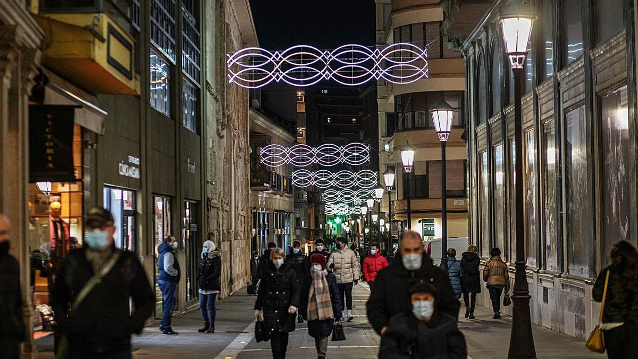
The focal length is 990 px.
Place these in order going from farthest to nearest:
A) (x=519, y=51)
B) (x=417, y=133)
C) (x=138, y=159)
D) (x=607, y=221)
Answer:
(x=417, y=133) > (x=138, y=159) > (x=607, y=221) > (x=519, y=51)

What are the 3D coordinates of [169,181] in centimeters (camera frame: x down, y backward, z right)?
(4, -2542, -384)

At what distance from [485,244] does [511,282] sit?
466cm

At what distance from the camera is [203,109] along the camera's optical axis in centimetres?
3084

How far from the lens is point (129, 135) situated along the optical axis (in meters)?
20.4

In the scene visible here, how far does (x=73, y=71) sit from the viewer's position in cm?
1495

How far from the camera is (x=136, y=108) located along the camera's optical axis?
21219mm

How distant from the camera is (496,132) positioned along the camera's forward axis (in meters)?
27.6

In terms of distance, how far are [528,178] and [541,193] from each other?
1.68 m

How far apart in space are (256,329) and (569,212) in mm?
8347

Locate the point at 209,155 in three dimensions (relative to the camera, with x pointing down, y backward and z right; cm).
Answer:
(-79, -3259, -360)

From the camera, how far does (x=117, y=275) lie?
7.27 meters

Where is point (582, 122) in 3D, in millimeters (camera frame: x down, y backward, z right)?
(-1047, -18219, 4857)

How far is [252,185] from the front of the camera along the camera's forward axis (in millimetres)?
52906

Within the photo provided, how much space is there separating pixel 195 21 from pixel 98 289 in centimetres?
2420

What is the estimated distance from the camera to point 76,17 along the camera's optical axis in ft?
45.3

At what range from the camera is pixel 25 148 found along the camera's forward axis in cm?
1302

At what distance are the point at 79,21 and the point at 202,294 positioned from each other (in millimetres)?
8293

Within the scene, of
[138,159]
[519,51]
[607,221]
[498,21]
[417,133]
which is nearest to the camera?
[519,51]

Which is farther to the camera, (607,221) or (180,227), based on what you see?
(180,227)

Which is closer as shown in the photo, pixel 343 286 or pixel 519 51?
pixel 519 51

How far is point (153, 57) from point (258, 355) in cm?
981

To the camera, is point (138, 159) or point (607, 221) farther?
point (138, 159)
